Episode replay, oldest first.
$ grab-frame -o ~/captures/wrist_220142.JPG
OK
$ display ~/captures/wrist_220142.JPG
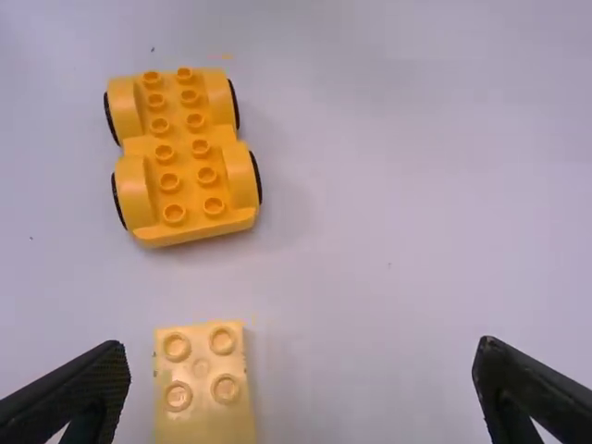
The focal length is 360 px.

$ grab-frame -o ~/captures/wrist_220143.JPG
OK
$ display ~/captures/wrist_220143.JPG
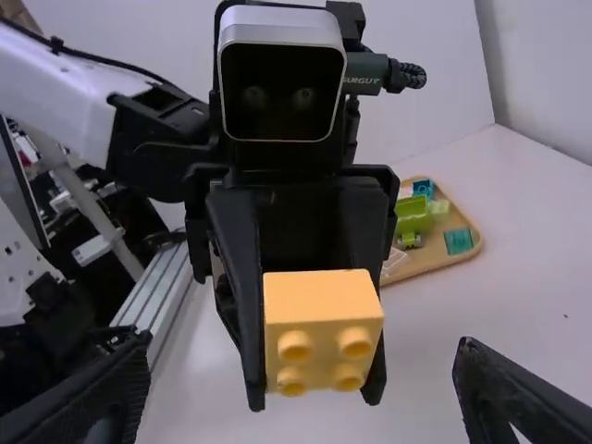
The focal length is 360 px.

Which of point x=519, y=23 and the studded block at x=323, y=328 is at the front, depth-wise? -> studded block at x=323, y=328
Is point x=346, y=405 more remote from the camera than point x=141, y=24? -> No.
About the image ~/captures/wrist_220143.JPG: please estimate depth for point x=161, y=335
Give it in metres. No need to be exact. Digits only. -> 0.56
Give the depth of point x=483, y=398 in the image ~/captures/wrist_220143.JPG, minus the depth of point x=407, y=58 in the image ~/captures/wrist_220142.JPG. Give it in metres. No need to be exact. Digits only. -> -0.17
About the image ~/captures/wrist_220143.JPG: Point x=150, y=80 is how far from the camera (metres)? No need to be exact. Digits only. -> 0.27
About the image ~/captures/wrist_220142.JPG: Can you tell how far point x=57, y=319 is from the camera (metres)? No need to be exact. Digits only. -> 0.15
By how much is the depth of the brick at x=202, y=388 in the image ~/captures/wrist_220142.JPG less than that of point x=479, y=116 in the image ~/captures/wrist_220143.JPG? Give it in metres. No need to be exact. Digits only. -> 0.65
